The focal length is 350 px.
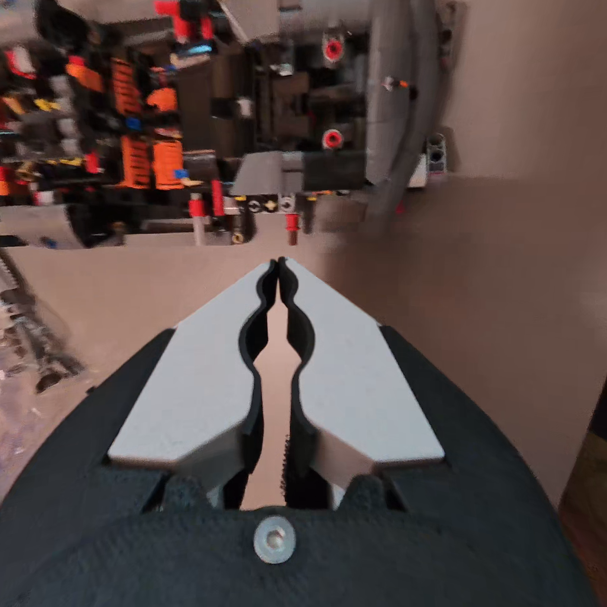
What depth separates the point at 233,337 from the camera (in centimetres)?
9.1

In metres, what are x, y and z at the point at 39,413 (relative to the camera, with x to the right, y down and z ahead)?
(-0.197, 0.082, 0.245)

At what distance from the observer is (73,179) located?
0.169 meters

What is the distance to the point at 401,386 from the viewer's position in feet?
0.263

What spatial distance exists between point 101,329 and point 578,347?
27.8cm

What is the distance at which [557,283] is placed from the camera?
173mm

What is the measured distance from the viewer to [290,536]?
2.01 inches

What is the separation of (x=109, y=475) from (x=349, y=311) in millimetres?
70

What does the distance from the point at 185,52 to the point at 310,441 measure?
0.519 ft

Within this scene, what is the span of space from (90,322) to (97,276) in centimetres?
3.5

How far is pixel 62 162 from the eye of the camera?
0.166 meters

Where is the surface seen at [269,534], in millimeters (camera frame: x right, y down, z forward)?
(-5, 34, 52)

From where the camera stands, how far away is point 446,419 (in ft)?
0.240

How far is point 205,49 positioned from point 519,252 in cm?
16.6

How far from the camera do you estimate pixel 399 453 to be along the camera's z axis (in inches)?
2.61

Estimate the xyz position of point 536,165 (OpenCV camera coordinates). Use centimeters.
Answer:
(10.3, -6.2, 16.3)

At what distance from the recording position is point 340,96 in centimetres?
14.1
